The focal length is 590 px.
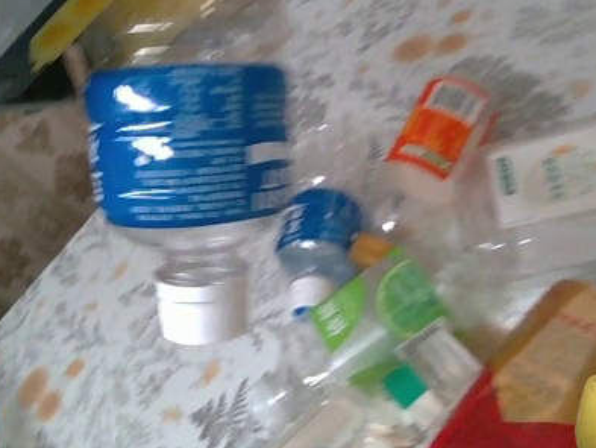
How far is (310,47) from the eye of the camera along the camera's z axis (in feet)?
2.22

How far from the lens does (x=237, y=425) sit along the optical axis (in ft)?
1.41

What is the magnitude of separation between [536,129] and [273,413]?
11.00 inches

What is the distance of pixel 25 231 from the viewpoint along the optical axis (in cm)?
73.1

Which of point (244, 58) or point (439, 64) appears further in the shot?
point (439, 64)

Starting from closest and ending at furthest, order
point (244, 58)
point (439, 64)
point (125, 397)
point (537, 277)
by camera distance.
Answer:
point (244, 58) < point (537, 277) < point (125, 397) < point (439, 64)

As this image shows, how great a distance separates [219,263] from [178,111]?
5.1cm

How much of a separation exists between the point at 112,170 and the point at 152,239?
23mm

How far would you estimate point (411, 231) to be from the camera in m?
0.45

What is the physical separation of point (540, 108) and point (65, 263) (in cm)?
52.3

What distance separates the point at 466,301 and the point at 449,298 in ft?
0.06

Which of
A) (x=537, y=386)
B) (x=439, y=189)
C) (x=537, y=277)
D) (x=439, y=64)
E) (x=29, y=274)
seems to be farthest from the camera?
(x=29, y=274)

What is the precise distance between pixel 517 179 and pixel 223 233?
0.25m

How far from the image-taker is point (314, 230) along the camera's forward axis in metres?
0.42

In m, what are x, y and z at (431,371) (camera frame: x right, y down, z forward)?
(0.073, 0.080, 0.332)

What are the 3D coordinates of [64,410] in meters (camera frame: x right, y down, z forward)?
(-0.209, 0.167, 0.533)

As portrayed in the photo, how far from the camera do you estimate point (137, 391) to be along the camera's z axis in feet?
1.64

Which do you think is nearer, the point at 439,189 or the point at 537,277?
the point at 537,277

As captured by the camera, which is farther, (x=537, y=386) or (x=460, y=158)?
(x=460, y=158)

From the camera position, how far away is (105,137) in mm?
168

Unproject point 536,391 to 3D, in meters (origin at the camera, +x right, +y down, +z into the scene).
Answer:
(0.108, 0.076, 0.278)

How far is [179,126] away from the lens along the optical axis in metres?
0.16

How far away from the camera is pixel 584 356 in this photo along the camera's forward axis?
27.7cm
